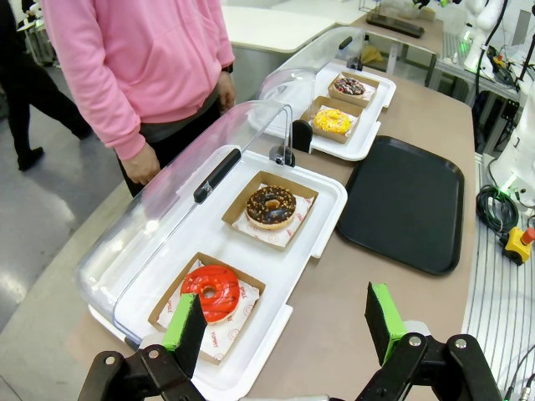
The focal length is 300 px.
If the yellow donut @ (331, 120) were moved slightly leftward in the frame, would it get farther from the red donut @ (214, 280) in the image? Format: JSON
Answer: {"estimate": "no"}
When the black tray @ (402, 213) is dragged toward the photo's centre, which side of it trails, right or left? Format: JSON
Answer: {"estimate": "right"}
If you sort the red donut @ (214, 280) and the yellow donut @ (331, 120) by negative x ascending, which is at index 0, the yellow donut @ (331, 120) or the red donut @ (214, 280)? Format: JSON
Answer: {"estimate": "the yellow donut"}
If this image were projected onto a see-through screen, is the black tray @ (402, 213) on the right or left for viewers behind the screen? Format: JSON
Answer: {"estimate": "left"}
